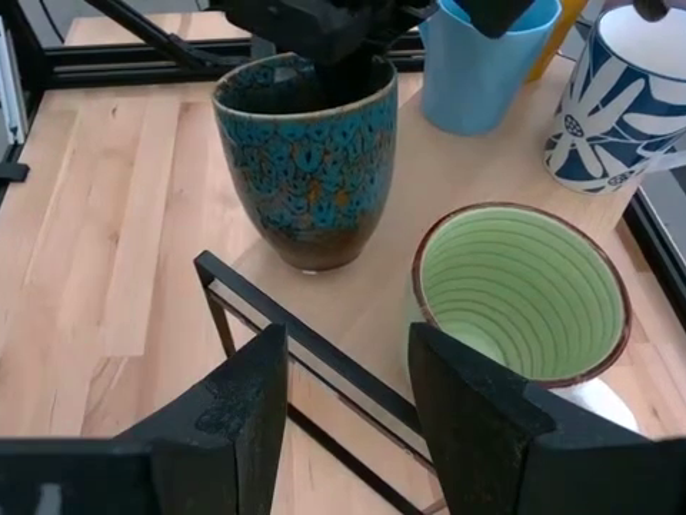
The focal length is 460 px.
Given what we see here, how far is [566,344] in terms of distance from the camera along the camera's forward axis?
8.54 inches

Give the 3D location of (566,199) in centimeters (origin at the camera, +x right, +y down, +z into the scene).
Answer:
(17.0, -4.4, 36.6)

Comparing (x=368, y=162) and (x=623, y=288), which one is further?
(x=368, y=162)

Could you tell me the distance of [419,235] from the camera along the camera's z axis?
13.31 inches

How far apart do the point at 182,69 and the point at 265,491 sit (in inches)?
26.58

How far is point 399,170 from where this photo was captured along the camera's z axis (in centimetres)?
37.3

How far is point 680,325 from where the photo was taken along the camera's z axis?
48.4 cm

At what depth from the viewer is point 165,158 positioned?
1.865ft

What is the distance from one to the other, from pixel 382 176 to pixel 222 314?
0.568 ft

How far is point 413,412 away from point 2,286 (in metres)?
0.45

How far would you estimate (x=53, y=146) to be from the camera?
56.9 cm

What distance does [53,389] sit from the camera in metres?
0.40

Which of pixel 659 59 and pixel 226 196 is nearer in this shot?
pixel 659 59

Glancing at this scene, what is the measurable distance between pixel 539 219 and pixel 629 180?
18.7 centimetres

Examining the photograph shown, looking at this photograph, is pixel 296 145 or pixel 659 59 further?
pixel 659 59

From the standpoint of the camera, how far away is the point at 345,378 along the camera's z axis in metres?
0.25

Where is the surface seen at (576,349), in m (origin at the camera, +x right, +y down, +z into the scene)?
(0.100, 0.040, 0.206)
